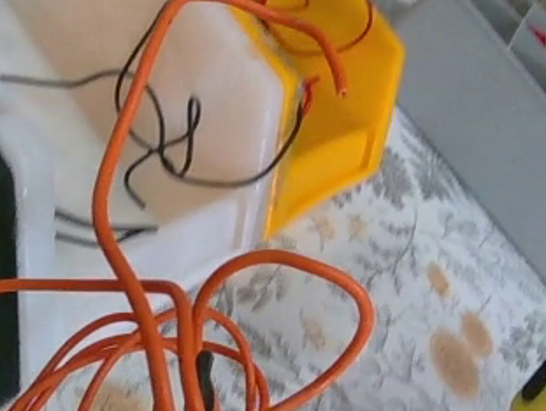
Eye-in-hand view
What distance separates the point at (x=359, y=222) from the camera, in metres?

about 0.391m

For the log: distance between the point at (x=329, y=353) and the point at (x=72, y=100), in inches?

about 6.2in

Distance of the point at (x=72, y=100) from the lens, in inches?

about 11.0in

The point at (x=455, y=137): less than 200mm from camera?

no

